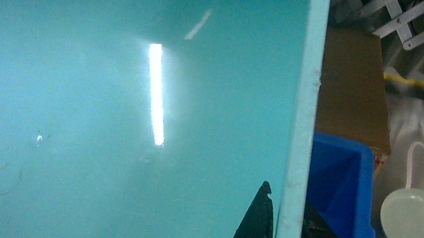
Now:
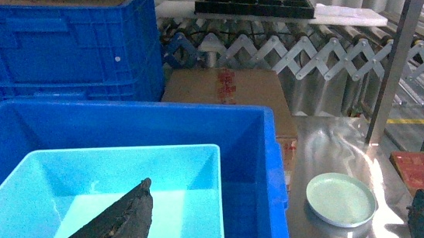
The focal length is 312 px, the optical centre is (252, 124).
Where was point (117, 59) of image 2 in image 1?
hidden
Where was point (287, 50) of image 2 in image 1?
[402, 11]
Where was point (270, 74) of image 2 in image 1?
[373, 42]
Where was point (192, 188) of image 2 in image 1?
hidden
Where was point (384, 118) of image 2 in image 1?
out of view
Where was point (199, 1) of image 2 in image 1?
out of view
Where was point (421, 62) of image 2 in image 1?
out of view
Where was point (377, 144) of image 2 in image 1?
out of view
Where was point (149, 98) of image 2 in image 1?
hidden
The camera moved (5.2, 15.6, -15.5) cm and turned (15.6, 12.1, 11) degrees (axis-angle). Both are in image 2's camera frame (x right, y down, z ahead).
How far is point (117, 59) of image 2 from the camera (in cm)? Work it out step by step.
Same point in image 1: hidden, so can't triangulate
Depth by eye ≈ 66.3 cm
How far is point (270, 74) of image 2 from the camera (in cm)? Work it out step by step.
Same point in image 1: (373, 42)
Lens distortion: small
Without the rotation = (373, 42) rotated by (-15.6, -12.1, -11) degrees = (291, 117)
Disparity in y = 117 - 74 = 43 px
Pixels from centre = 117 - 124 = -7 px
Depth = (focal length * move down - pixels from centre * move ahead) / disparity = (312 * 15.6 - (-7) * (-15.5)) / 43 = (4867.2 - 108.5) / 43 = 4758.7 / 43 = 110.7 cm
